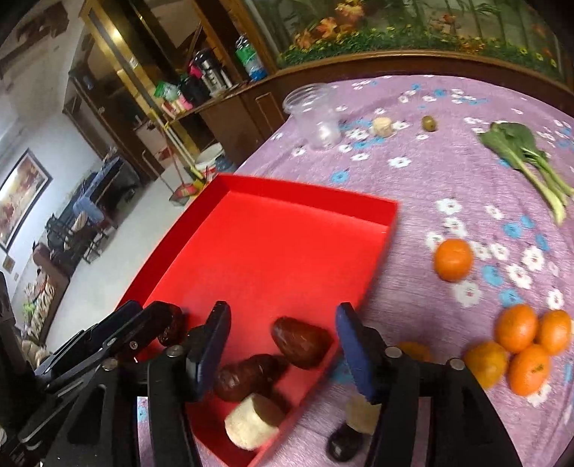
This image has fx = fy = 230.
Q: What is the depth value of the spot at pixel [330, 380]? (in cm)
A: Estimated at 13.7 cm.
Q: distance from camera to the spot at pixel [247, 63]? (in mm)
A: Estimated at 1087 mm.
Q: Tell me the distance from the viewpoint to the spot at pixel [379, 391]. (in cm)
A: 5.3 cm or so.
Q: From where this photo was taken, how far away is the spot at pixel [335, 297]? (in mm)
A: I'd estimate 175 mm.
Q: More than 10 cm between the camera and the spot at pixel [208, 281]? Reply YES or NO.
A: YES
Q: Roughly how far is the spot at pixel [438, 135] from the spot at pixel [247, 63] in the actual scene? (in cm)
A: roughly 128.8 cm
